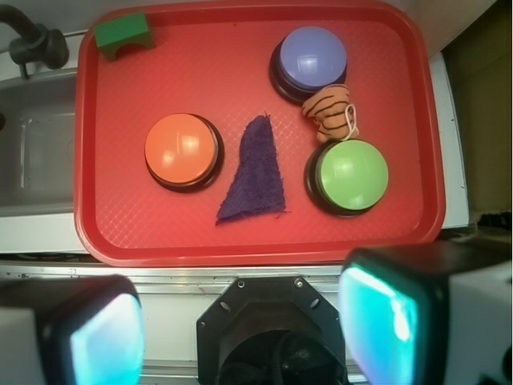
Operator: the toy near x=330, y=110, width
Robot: 42 millimeters
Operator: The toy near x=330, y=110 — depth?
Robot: 260 millimeters
